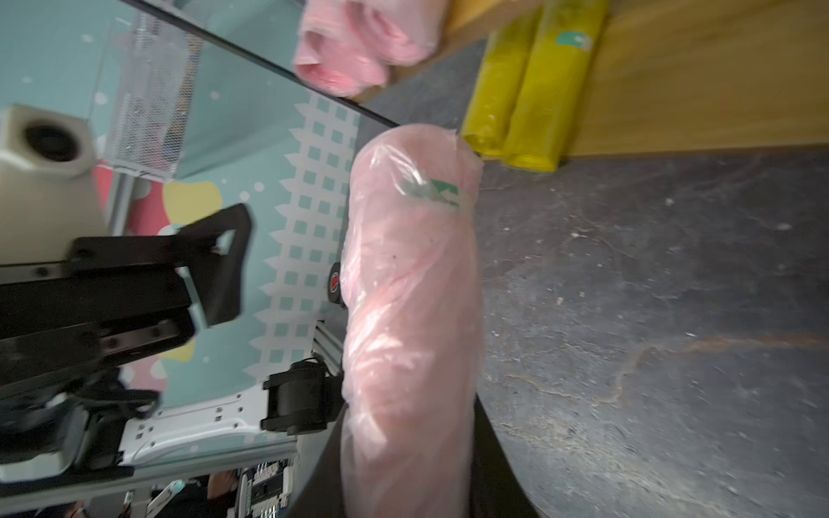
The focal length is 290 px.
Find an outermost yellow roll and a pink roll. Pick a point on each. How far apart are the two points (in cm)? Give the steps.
Outermost yellow roll: pixel (571, 18), depth ~ 24.2 cm
Pink roll: pixel (335, 63), depth ~ 21.3 cm
Difference across the image ~ 19.8 cm
Depth difference = 24.2 - 21.3 = 2.9 cm
Straight-line distance = sqrt(difference across the image**2 + depth difference**2) = sqrt(19.8**2 + 2.9**2) = 20.0 cm
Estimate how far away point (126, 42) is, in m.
0.431
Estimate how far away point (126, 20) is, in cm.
54.1
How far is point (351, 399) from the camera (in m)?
0.078
